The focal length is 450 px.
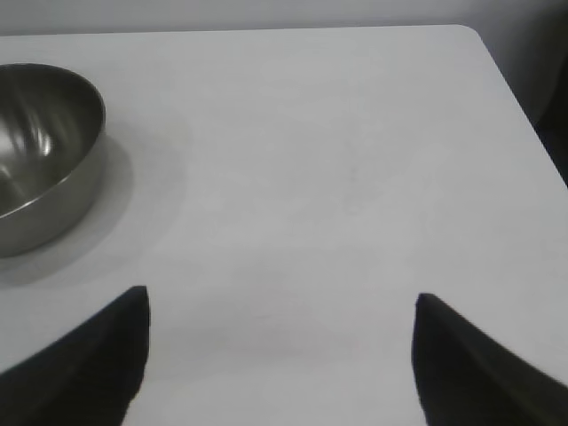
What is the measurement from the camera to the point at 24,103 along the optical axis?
402 millimetres

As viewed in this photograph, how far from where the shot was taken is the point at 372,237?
0.364 meters

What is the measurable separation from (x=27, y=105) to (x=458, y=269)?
0.385 meters

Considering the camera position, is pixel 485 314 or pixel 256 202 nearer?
pixel 485 314

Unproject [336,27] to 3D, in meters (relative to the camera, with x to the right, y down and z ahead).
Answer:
(0.065, -0.230, 0.596)

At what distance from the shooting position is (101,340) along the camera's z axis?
0.092m

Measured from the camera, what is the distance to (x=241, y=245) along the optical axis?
360mm

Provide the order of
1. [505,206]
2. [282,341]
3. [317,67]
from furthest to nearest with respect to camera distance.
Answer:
[317,67] → [505,206] → [282,341]

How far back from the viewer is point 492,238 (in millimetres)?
363

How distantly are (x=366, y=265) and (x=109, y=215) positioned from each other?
0.213 m

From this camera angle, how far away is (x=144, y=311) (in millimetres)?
115

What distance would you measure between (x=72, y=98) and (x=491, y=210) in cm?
36.4

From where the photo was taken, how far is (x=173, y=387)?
290 millimetres

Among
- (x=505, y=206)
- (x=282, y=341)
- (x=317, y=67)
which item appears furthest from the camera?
(x=317, y=67)

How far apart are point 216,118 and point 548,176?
12.31 inches

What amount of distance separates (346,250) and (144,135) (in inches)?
9.01

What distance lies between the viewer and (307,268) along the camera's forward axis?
34.6cm

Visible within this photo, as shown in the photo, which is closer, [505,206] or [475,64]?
[505,206]

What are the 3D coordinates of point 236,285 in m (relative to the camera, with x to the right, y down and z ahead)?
(-0.037, 0.061, 0.336)

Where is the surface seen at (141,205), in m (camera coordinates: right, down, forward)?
(-0.123, 0.002, 0.386)

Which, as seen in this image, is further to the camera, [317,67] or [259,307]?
[317,67]

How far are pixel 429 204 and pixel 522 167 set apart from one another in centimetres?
10.2

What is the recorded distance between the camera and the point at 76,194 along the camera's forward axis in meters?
0.327
